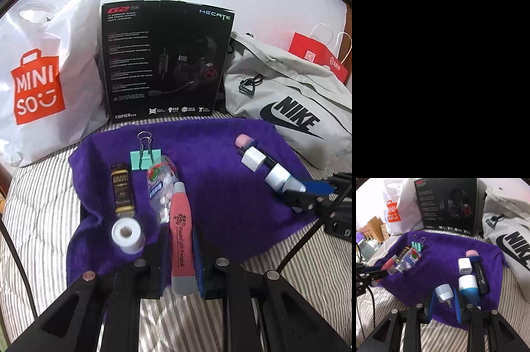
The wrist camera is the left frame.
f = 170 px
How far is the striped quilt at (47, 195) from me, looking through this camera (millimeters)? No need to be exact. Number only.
198

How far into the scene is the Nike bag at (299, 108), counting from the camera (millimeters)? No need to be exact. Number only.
235

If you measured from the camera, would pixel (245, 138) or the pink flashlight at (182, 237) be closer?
pink flashlight at (182, 237)

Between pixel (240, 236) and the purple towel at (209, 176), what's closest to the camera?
pixel (240, 236)

